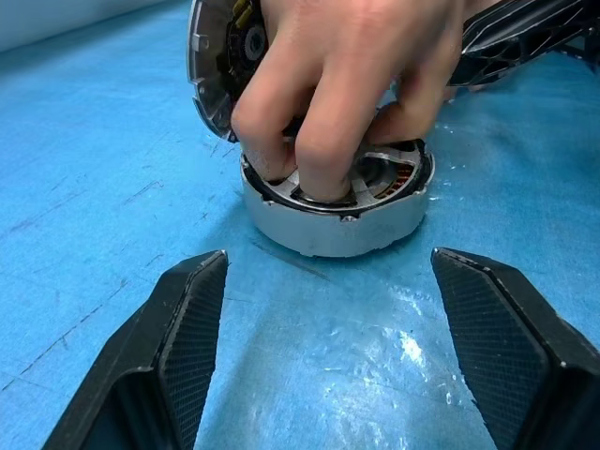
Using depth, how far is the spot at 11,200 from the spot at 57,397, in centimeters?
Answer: I get 15.5 centimeters.
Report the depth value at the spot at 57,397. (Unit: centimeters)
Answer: The camera is 12.6 centimeters from the spot at 57,397.
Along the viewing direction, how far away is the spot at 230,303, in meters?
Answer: Depth: 0.154 meters.
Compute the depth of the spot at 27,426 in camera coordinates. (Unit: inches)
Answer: 4.7 inches or so.
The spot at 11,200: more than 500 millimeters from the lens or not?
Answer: Nope.
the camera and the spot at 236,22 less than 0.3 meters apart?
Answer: Yep.
